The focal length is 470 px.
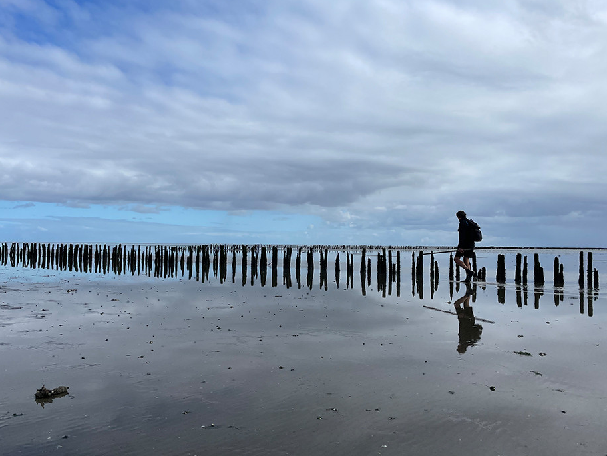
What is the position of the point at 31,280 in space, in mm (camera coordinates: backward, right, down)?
(-24780, -14325, 2768)

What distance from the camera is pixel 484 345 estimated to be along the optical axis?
8.30 meters

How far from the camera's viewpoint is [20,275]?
2904 cm

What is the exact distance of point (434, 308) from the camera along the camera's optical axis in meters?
13.3

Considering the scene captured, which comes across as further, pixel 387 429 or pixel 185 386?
pixel 185 386

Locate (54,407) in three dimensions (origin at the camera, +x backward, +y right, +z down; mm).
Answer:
(-5195, -2754, 1991)

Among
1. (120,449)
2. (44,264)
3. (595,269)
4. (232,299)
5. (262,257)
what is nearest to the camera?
(120,449)

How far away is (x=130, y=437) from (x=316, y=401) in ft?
6.64

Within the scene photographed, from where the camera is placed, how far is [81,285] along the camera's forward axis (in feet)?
69.9

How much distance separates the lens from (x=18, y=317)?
11481 mm

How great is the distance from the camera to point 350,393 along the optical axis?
5.70 metres

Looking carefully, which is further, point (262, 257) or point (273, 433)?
point (262, 257)

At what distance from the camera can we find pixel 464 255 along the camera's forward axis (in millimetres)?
18680

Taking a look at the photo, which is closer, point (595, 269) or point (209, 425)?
point (209, 425)

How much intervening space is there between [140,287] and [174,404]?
16.3 meters

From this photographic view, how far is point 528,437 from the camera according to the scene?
4.35 meters

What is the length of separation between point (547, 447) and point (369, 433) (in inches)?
62.5

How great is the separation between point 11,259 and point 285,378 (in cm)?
5158

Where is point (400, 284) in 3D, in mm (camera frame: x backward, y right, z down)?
(-23235, 4848, 2824)

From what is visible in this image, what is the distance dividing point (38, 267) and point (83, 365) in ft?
131

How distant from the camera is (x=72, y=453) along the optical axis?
4.10 m

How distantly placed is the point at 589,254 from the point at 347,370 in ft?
58.4

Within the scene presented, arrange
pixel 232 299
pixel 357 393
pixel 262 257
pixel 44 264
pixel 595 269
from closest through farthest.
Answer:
pixel 357 393 < pixel 232 299 < pixel 595 269 < pixel 262 257 < pixel 44 264
